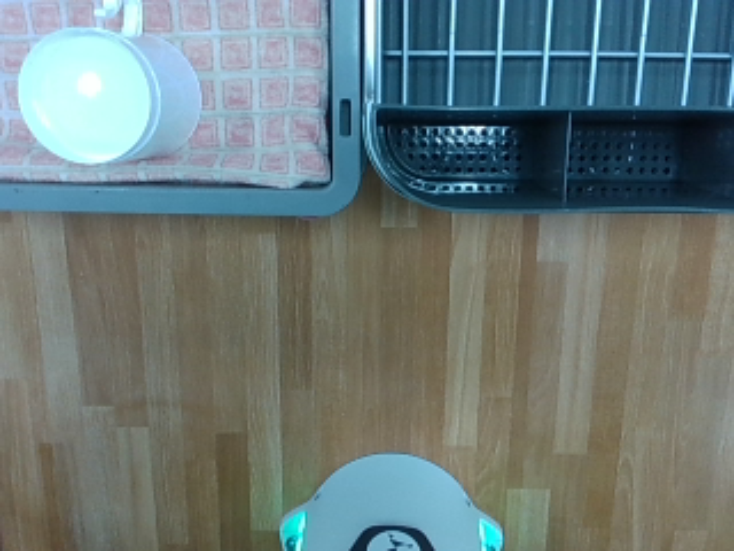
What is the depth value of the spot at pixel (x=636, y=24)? 461 millimeters
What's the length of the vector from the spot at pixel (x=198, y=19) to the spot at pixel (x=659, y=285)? 382 millimeters
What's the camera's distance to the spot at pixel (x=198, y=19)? 408 millimeters
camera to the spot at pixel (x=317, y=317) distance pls 555 millimeters
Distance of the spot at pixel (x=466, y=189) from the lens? 472 millimeters
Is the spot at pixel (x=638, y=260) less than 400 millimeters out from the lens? no
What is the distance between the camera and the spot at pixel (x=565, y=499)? 595 millimeters
